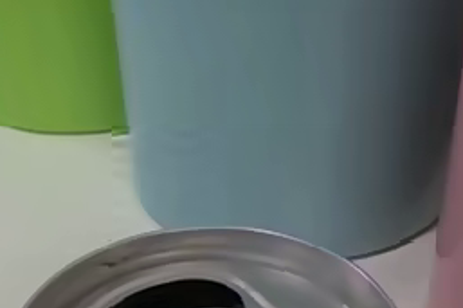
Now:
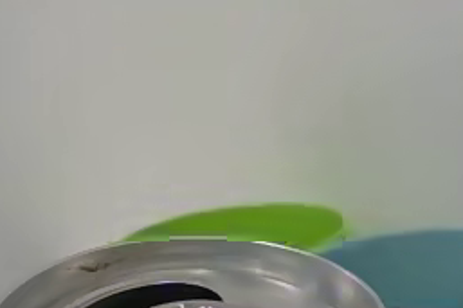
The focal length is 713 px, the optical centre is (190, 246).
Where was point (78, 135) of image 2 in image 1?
out of view
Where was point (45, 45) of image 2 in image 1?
out of view
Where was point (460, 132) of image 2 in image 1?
out of view
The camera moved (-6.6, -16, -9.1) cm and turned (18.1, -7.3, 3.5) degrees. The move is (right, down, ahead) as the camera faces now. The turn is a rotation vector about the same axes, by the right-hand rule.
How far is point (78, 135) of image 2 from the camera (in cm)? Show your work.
Same point in image 1: out of view, so can't triangulate
Depth ≈ 86.3 cm
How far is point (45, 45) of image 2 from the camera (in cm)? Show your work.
Same point in image 1: out of view, so can't triangulate
Depth ≈ 86.7 cm
